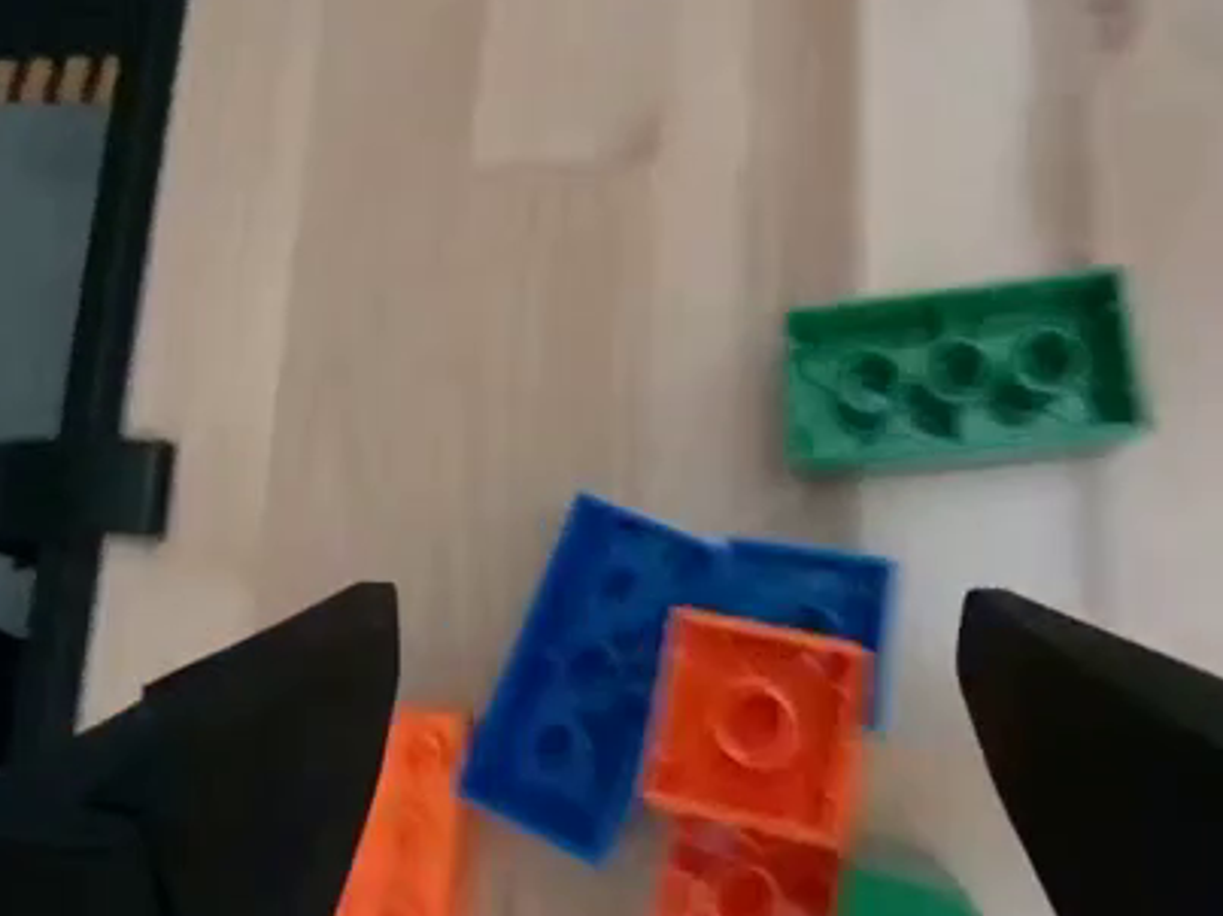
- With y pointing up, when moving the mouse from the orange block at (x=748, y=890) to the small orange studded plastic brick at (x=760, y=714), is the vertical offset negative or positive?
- positive
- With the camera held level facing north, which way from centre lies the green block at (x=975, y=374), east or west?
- east
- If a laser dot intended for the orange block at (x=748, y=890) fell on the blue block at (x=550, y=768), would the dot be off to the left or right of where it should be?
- left
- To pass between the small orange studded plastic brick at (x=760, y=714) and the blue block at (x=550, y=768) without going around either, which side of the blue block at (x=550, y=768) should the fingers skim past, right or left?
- right
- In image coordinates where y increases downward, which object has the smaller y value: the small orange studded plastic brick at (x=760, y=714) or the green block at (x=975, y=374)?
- the green block
